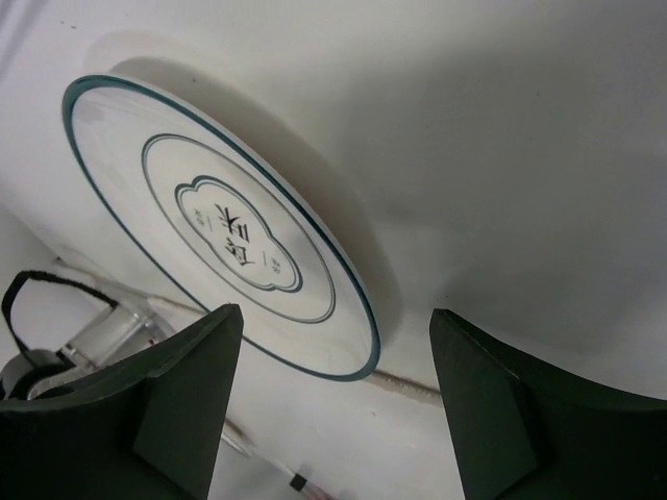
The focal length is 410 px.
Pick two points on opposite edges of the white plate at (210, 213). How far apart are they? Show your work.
True span ≈ 17.2 cm
Opposite edges: (71, 83), (373, 367)
Apparent span = √((373 - 71)² + (367 - 83)²) = 415 px
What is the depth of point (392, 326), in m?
0.179
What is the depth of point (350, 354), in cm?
20.0
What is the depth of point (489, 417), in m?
0.090
